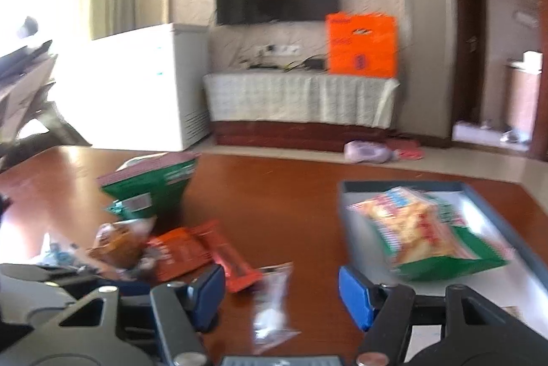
Query: For a 0.71 ft opening, is the cloth-covered cabinet narrow enough?
[A] Yes
[B] No
Result: B
